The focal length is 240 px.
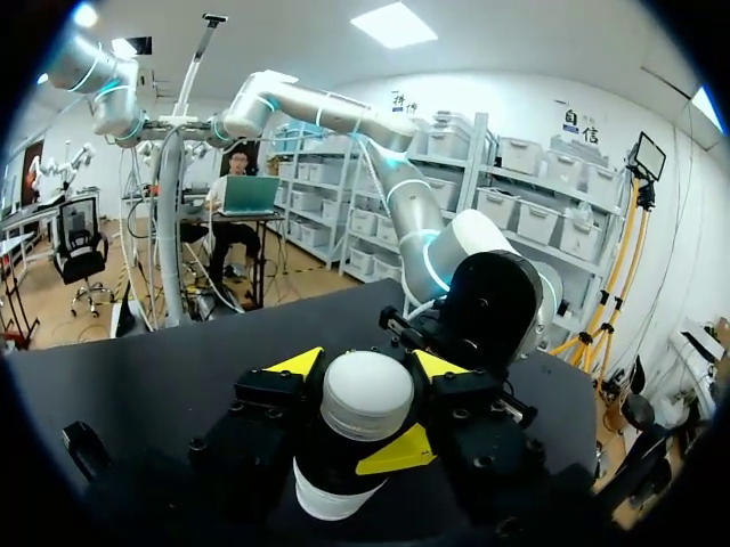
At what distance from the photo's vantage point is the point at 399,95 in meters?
2.32

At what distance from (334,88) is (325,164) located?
1495mm

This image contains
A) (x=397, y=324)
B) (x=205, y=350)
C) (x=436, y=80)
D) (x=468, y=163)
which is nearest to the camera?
(x=397, y=324)

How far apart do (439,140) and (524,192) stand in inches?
32.02

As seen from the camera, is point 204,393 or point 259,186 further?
point 259,186

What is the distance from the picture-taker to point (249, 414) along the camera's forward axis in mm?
64

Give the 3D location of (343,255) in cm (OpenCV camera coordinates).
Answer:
(-27.7, -13.5, 250.3)

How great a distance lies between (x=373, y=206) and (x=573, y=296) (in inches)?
88.39

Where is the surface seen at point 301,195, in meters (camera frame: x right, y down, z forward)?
(-0.894, -0.954, 2.940)

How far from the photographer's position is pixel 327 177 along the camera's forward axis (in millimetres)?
2725

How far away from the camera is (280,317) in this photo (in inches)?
17.63

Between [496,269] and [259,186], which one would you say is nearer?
[496,269]

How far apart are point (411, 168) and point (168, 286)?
1361 mm

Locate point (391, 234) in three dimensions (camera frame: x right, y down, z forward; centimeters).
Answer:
(18.0, -29.1, 201.0)

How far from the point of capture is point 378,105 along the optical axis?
256.4 centimetres

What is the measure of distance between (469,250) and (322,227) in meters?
2.79

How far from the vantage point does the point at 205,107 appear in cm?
322.1

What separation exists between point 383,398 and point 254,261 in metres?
1.62

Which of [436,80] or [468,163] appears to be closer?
[468,163]

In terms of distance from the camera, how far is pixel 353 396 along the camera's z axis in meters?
0.08

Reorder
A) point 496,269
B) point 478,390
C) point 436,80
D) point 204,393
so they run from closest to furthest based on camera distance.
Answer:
1. point 478,390
2. point 496,269
3. point 204,393
4. point 436,80

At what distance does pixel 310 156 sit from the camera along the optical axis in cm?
309.8

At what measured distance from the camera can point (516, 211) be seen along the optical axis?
1.37 m
